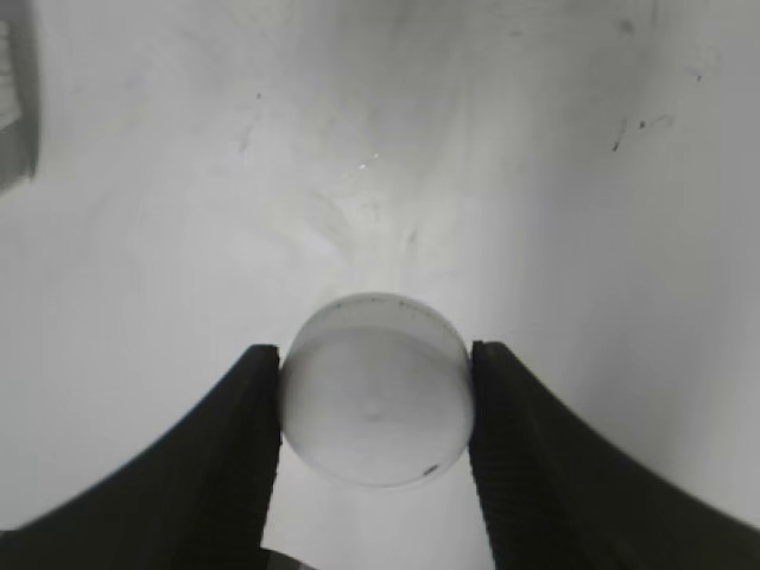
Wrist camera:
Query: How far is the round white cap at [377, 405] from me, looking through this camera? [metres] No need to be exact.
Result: 0.11
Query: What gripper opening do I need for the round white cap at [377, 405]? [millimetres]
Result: 37
